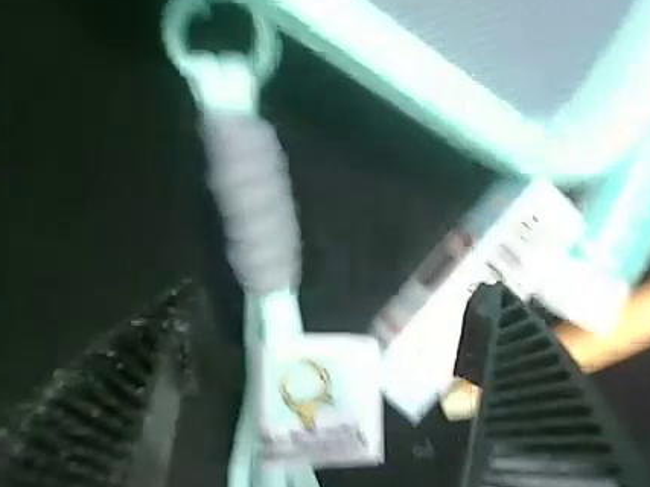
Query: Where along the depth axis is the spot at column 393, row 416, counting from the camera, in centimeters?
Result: It's 18.2 centimeters away.
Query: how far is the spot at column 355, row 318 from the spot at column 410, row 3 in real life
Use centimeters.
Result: My estimate is 7.6 centimeters.
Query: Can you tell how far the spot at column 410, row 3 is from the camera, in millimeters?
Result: The depth is 159 millimeters.
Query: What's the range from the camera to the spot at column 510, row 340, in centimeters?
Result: I'd estimate 11.4 centimeters.
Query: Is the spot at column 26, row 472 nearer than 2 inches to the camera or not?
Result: no
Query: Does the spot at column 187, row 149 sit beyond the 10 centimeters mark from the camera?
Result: yes
